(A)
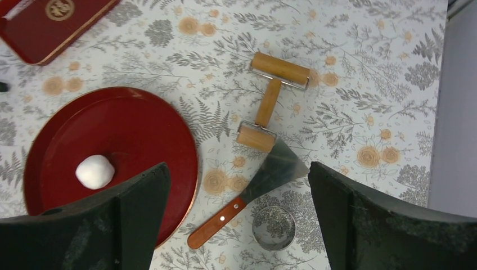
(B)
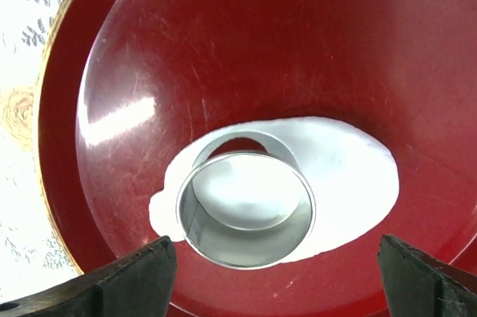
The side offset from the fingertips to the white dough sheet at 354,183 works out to 0.045 meters right.
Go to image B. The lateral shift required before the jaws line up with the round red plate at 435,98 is 0.095 meters right.
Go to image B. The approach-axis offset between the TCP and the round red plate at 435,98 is 0.100 meters.
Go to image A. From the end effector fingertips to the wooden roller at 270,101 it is 0.297 meters.
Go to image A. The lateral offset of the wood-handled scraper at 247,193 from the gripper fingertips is 0.013 meters right.
